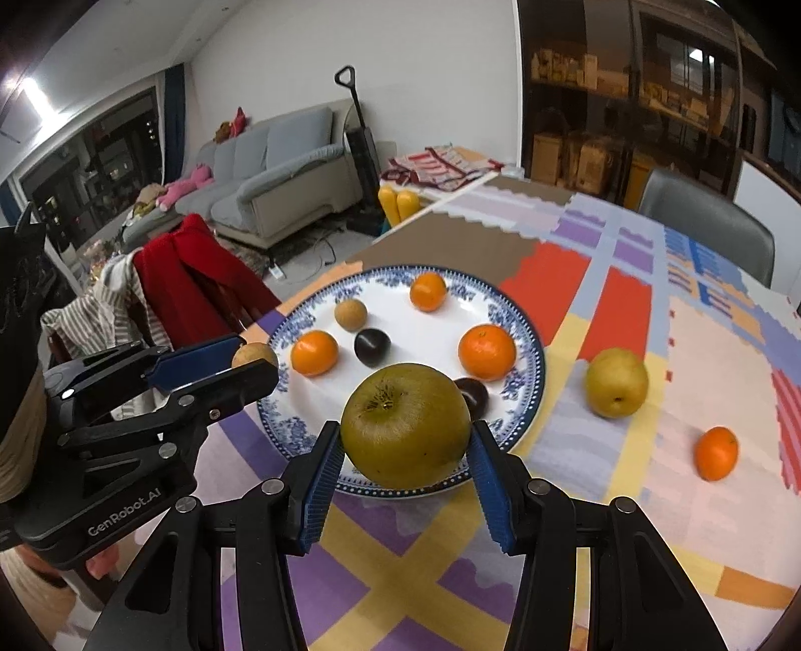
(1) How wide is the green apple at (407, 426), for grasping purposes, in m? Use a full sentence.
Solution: For the green apple at (407, 426), the width is 0.049 m.
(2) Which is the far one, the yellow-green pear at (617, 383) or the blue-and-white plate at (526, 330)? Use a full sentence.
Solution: Between the blue-and-white plate at (526, 330) and the yellow-green pear at (617, 383), the one that lies farther from the camera is the blue-and-white plate.
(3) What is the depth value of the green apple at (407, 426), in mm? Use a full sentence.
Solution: Along the camera's viewing axis, the green apple at (407, 426) is 101 mm out.
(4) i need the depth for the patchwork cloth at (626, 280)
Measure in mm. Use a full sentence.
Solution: The patchwork cloth at (626, 280) appears at a camera distance of 287 mm.
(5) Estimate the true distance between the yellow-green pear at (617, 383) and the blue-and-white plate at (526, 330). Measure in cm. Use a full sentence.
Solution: The real-world distance between the yellow-green pear at (617, 383) and the blue-and-white plate at (526, 330) is approximately 8.8 cm.
